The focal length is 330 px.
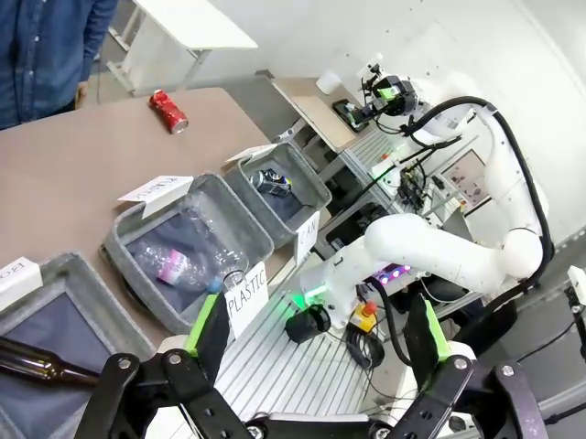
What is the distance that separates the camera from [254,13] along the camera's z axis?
7.825 ft

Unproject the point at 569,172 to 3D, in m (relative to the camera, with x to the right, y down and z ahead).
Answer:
(2.807, -0.529, 2.508)

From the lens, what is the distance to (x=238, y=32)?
1533mm

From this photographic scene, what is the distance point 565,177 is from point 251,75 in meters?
3.498

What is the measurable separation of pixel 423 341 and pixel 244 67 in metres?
3.389

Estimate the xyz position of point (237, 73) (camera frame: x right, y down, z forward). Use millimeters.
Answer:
(-548, -1496, 3034)

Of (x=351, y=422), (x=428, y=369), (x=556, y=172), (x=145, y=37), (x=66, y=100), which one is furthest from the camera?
(x=556, y=172)

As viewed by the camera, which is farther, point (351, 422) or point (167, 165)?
point (167, 165)

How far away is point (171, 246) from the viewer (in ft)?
2.074

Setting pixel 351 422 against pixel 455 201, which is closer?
pixel 351 422

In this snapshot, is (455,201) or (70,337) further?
(455,201)

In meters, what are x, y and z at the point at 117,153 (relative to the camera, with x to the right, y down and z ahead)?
(-0.393, -0.160, 0.662)

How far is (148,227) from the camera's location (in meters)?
0.612

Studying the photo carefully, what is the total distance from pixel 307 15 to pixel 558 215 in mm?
3426

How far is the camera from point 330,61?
10.541 ft

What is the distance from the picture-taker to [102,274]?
0.510m

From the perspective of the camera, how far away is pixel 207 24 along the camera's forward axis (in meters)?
1.360

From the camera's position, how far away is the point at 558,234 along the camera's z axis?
2.806 m

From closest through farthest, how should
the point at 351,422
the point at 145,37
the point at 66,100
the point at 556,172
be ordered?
1. the point at 351,422
2. the point at 66,100
3. the point at 145,37
4. the point at 556,172

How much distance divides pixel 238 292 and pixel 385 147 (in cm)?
219.6

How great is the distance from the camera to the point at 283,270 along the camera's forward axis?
0.827 m

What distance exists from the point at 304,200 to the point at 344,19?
2.833m

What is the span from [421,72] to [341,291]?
2.823 m
